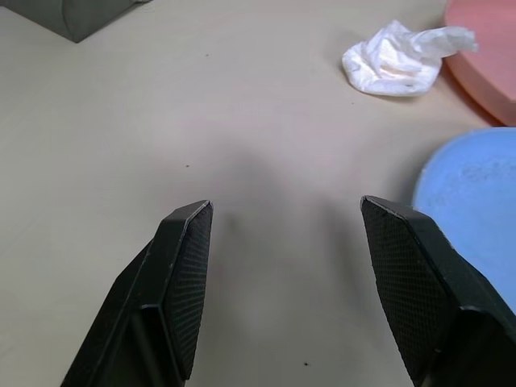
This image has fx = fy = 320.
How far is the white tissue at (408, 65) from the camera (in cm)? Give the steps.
Actual span ≈ 4.1 cm
Endpoints: (405, 96), (412, 31)
Span in pixels = √((412 - 405)² + (96 - 31)²) = 65 px
Distance = focal length × actual span / span in pixels = 320 × 4.1 / 65 = 20.2 cm
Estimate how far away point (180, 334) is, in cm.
6.6
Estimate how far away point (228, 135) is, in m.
0.16
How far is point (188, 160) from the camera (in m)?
0.14
